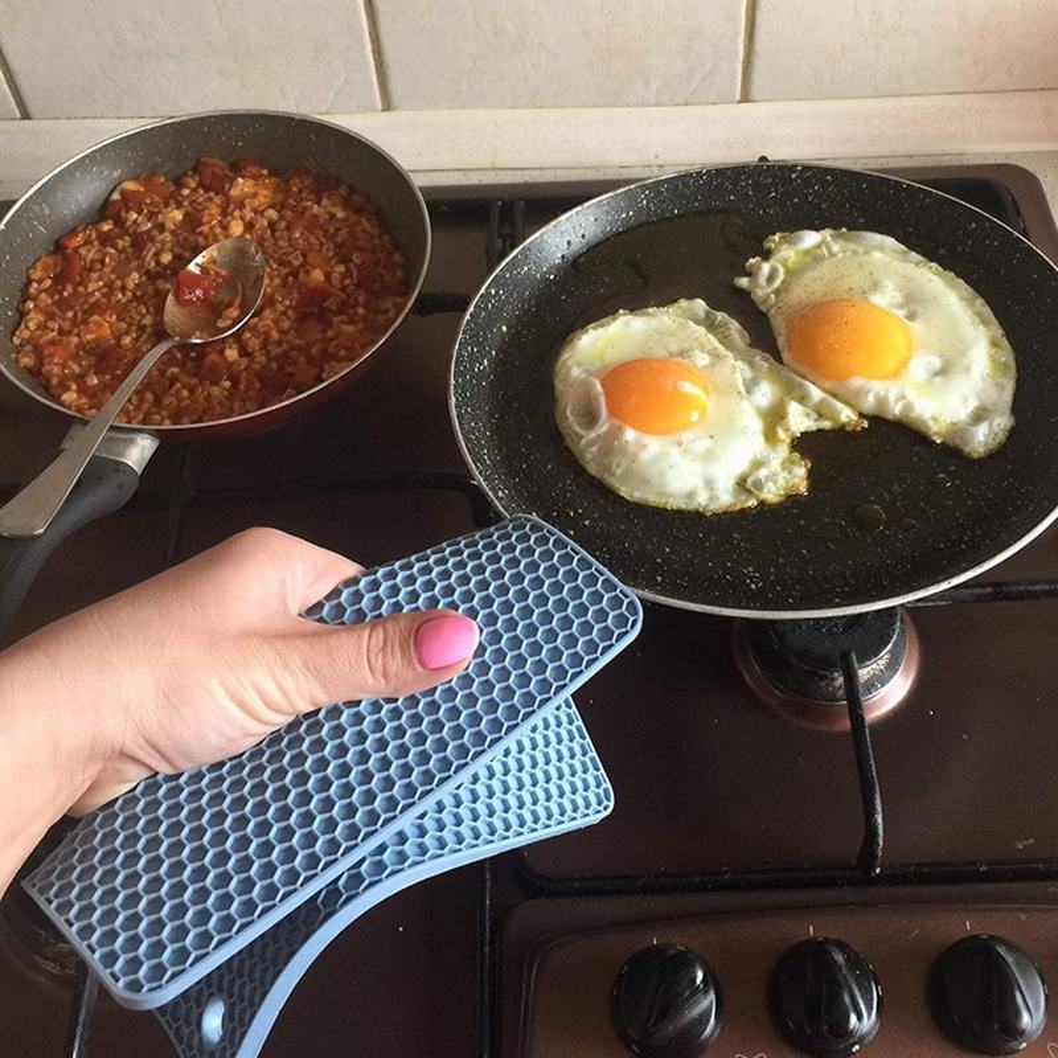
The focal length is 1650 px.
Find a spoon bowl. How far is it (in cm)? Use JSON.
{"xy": [226, 292], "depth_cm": 65.5}
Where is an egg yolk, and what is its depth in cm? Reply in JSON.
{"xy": [848, 340], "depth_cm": 62.0}
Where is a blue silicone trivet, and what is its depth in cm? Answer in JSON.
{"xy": [332, 766], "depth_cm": 45.9}
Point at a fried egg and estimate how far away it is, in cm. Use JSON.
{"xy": [687, 410], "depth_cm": 61.2}
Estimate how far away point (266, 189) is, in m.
0.69
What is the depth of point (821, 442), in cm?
60.8
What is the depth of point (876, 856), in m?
0.49
